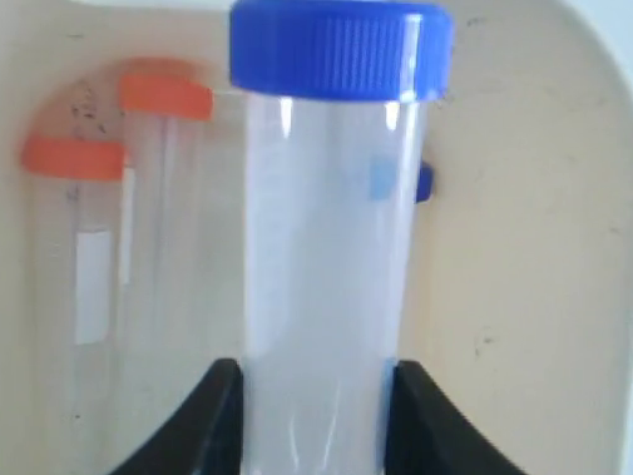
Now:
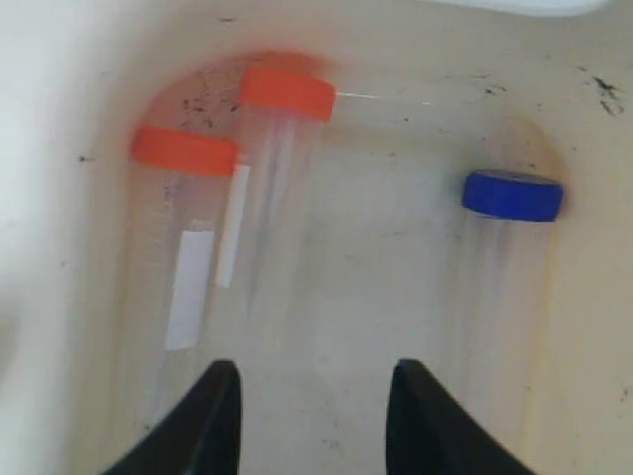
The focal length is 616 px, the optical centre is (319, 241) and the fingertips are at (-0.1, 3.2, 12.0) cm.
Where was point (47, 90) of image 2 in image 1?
out of view
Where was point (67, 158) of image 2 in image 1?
out of view
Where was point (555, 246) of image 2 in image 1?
[430, 222]
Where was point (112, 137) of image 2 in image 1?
out of view
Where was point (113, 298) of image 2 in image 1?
[18, 300]
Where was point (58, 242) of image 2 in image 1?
out of view
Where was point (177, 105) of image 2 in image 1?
[66, 113]
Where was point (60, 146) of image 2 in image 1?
out of view
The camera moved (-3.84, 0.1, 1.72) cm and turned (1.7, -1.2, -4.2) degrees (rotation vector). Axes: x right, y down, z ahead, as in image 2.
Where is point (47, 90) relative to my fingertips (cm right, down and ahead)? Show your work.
In image 1: out of view, so can't triangulate
Depth ≈ 13.7 cm
Right of the camera = (x - centre x) · depth / focal length = (47 - 319) · 13.7 / 616 = -6.0 cm
Down from the camera = (y - centre y) · depth / focal length = (90 - 241) · 13.7 / 616 = -3.4 cm
From the fingertips = (right, down, depth) - fingertips = (-6.0, -3.4, 13.7) - (-0.1, 3.2, 12.0) = (-5.9, -6.6, 1.7) cm
Between the fingers? no
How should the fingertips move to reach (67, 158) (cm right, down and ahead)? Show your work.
In image 1: out of view, so can't triangulate
Depth ≈ 16.3 cm
Right of the camera = (x - centre x) · depth / focal length = (67 - 319) · 16.3 / 616 = -6.7 cm
Down from the camera = (y - centre y) · depth / focal length = (158 - 241) · 16.3 / 616 = -2.2 cm
From the fingertips = (right, down, depth) - fingertips = (-6.7, -2.2, 16.3) - (-0.1, 3.2, 12.0) = (-6.6, -5.4, 4.3) cm
Between the fingers? no
